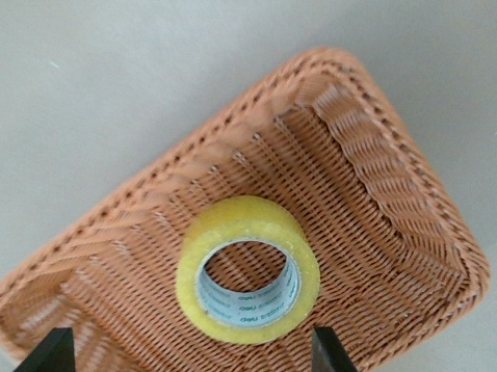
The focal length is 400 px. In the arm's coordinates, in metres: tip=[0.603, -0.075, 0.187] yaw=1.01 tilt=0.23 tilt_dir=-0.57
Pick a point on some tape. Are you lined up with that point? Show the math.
Tape: pixel (237, 219)
Where the gripper would land: (207, 188)
Offset right in the picture ≈ 0.023 m
Offset up in the picture ≈ -0.009 m
Picture right, in the arm's axes = (cos(yaw), sin(yaw)) = (cos(1.01), sin(1.01)) = (0.532, 0.847)
Picture up, in the arm's axes = (-sin(yaw), cos(yaw)) = (-0.847, 0.532)
Move = offset right × picture right + offset up × picture up = 0.023 × (0.532, 0.847) + (-0.009) × (-0.847, 0.532) = (0.020, 0.015) m
Goal = tip + move = (0.603, -0.075) + (0.020, 0.015) = (0.623, -0.060) m
Length of the move = √(0.020² + 0.015²) = 0.025 m
Lined up (within 0.02 m)? 0.025 ≥ 0.02, so no
